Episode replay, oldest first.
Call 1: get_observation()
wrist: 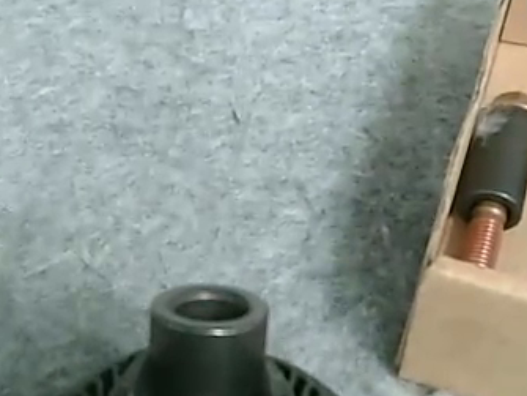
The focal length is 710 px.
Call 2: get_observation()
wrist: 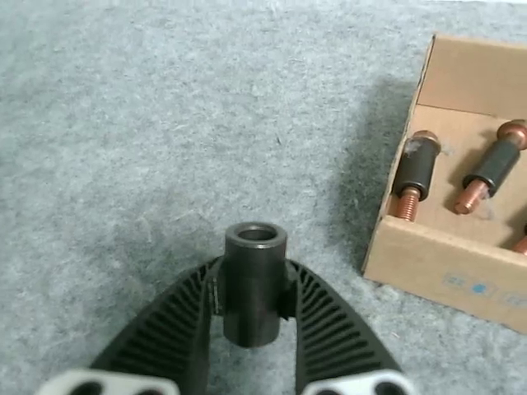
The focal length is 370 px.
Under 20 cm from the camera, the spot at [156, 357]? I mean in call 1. yes
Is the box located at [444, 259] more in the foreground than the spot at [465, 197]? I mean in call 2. yes
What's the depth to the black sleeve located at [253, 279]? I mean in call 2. 11.3 cm
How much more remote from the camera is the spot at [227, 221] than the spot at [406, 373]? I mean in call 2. 5.6 cm
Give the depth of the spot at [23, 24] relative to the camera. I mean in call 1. 29.4 cm
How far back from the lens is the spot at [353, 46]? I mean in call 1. 27.5 cm
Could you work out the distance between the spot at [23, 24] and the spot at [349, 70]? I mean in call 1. 13.6 cm
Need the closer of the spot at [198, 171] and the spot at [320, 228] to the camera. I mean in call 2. the spot at [320, 228]
